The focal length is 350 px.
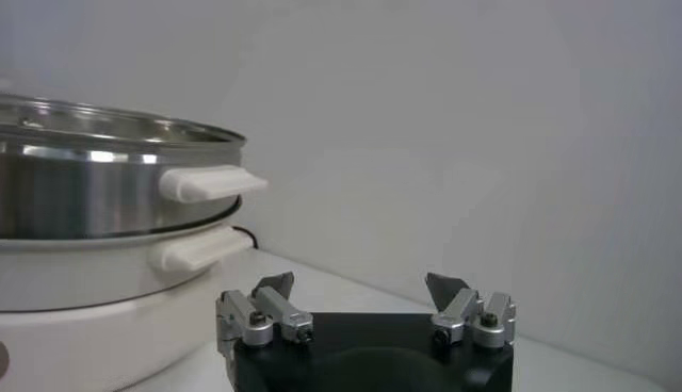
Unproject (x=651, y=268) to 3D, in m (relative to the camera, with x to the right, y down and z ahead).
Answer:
(0.378, 0.088, 0.427)

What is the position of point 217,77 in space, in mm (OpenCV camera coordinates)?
(-235, -222, 643)

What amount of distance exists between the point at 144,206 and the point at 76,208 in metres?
0.041

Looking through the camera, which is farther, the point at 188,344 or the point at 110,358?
the point at 188,344

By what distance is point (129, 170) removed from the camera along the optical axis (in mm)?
248

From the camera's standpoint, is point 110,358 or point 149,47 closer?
point 110,358

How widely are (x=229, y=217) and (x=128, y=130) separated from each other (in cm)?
25.3

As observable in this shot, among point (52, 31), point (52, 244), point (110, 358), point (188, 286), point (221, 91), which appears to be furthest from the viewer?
point (52, 31)

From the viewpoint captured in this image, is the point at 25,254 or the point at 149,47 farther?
the point at 149,47

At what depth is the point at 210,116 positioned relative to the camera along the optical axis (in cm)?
66.1

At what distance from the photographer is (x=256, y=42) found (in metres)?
0.604

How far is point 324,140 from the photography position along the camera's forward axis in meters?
0.579

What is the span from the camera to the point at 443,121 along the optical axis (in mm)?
500

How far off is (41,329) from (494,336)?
0.300 m

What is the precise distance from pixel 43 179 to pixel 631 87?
0.577m

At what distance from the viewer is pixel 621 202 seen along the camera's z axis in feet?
1.407

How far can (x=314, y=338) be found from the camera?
0.148 meters

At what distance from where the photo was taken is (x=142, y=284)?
28.1cm

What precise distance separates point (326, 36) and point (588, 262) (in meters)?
0.499

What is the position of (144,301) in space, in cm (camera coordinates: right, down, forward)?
(-16.6, 8.6, 28.6)

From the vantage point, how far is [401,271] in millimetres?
555

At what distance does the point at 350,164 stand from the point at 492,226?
23.3 cm

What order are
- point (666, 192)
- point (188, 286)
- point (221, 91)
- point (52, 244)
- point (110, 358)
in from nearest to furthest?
point (52, 244)
point (110, 358)
point (188, 286)
point (666, 192)
point (221, 91)
